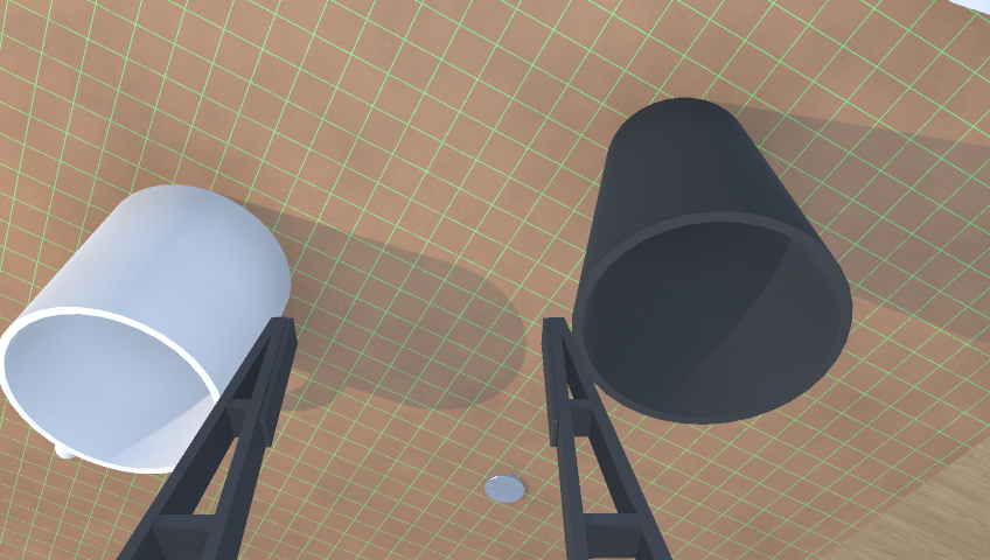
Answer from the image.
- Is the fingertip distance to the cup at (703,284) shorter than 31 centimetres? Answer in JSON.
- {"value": true}
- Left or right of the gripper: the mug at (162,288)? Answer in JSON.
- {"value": "left"}
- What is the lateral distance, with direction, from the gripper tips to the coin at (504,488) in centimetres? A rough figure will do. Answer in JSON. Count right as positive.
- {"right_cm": 2}
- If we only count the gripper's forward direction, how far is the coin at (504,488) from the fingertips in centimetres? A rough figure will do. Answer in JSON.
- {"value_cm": 16}
